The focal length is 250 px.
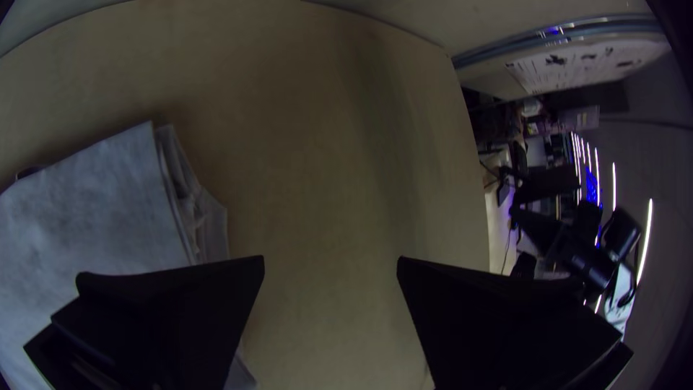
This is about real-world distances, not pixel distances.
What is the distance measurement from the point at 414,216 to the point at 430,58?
0.37 metres

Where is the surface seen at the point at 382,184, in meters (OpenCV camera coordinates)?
(0.069, -0.018, 0.329)

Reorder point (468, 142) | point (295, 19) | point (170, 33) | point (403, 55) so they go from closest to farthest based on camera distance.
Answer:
1. point (170, 33)
2. point (295, 19)
3. point (403, 55)
4. point (468, 142)

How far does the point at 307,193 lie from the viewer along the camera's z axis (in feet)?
0.85

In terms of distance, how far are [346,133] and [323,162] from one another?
0.177ft

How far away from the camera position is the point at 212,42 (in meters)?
0.20

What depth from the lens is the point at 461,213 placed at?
474 millimetres

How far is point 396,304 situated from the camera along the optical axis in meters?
0.33

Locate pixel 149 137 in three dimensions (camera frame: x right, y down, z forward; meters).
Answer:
(-0.148, -0.050, 0.161)

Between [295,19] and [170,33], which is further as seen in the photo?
[295,19]

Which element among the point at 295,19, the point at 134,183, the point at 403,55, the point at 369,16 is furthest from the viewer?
the point at 403,55

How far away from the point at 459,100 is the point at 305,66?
44.4cm

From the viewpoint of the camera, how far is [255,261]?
0.10m

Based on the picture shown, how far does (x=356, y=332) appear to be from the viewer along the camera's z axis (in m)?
0.29

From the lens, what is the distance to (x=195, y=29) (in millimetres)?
189

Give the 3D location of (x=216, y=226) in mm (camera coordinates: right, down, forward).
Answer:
(-96, 24, 194)

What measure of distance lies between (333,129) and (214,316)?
0.829 ft

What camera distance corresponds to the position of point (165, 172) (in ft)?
0.54

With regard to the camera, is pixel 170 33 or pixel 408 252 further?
pixel 408 252

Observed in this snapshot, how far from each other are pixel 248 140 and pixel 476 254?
0.56m

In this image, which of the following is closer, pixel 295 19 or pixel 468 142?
pixel 295 19

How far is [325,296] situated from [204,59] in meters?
0.28

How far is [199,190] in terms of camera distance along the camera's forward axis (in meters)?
0.18
